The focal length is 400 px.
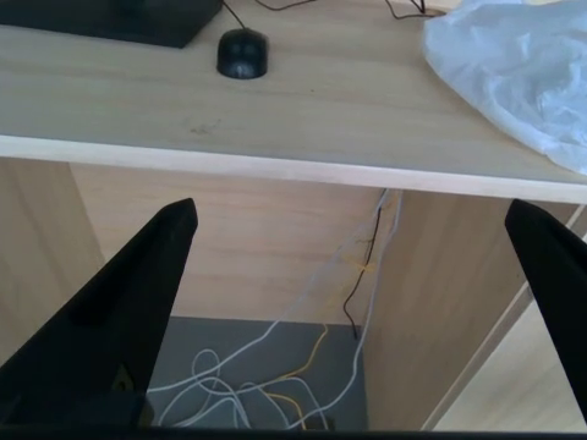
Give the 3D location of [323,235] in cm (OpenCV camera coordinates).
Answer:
(7.8, 4.0, 100.5)

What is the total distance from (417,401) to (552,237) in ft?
2.329

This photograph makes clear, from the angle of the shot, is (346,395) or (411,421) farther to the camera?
(346,395)

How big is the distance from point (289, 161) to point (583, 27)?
0.243 metres

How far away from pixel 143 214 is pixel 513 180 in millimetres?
851

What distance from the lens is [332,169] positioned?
295mm

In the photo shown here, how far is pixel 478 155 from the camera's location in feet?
1.025

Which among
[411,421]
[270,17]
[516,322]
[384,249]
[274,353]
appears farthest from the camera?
[274,353]

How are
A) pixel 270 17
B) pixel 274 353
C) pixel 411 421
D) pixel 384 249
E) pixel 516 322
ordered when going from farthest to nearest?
pixel 274 353 > pixel 384 249 > pixel 411 421 > pixel 270 17 > pixel 516 322

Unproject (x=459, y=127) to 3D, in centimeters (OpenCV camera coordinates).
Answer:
(14.8, -8.2, 34.8)

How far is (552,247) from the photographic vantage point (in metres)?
0.101

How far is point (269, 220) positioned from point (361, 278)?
0.309 meters

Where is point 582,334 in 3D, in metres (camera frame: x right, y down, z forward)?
(0.067, 0.027, 0.087)

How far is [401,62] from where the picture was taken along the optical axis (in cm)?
46.4

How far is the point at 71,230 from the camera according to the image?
2.950ft

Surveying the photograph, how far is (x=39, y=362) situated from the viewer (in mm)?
73

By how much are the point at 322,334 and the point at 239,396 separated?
296 millimetres

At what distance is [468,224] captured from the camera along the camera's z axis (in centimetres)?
55.4

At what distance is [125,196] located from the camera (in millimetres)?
926

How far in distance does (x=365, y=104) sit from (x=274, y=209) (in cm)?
59.2

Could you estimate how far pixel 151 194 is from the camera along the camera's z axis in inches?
36.35

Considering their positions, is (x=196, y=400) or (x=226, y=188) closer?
(x=226, y=188)

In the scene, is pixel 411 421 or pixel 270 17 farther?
pixel 411 421
